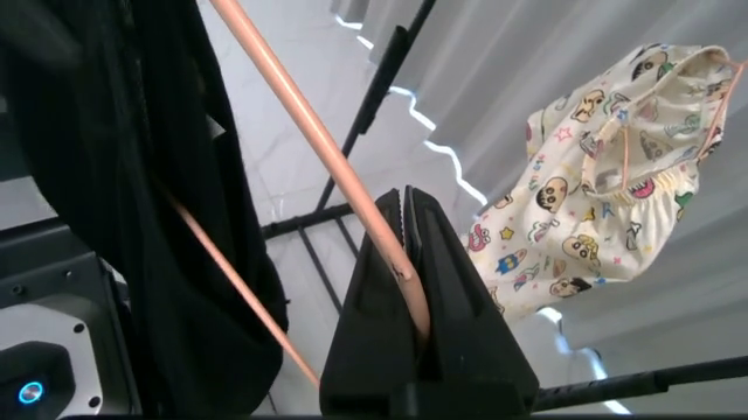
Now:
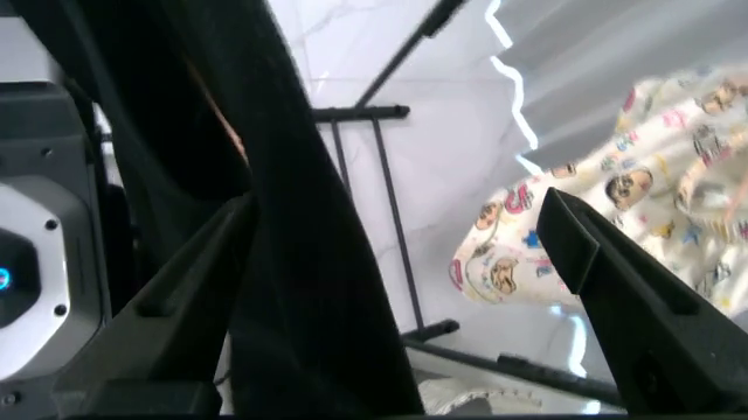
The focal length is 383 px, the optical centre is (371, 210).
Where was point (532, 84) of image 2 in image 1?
[463, 155]
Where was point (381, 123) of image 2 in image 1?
[343, 218]
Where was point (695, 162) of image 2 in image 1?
[585, 158]
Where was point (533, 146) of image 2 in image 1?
[484, 203]
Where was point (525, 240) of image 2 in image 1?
[497, 269]
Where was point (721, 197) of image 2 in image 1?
[618, 177]
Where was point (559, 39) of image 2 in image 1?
[471, 112]
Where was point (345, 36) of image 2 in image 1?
[293, 155]
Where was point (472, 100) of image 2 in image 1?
[418, 180]
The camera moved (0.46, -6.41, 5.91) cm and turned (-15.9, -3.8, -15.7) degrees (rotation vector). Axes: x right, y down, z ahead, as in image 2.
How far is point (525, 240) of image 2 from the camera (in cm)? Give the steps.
In image 1: (497, 269)
Lens distortion: small
With the camera's turn undone = (497, 269) rotated by (15.9, 3.8, 15.7) degrees = (517, 199)
Disparity in y = 199 - 240 = -41 px
Pixels from centre = 199 - 210 = -11 px
Depth = (focal length × move down - pixels from centre × move ahead) / disparity = (383 × (-6.41) - (-11) × 5.91) / (-41) = (-2455.03 - (-65.01)) / (-41) = -2390.02 / (-41) = 58.3 cm
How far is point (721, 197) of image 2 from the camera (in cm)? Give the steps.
In image 1: (618, 177)
Lens distortion: small
With the camera's turn undone = (618, 177) rotated by (15.9, 3.8, 15.7) degrees = (681, 142)
Disparity in y = 142 - 197 = -55 px
Pixels from centre = 142 - 210 = -68 px
Depth = (focal length × move down - pixels from centre × move ahead) / disparity = (383 × (-6.41) - (-68) × 5.91) / (-55) = (-2455.03 - (-401.88)) / (-55) = -2053.15 / (-55) = 37.3 cm
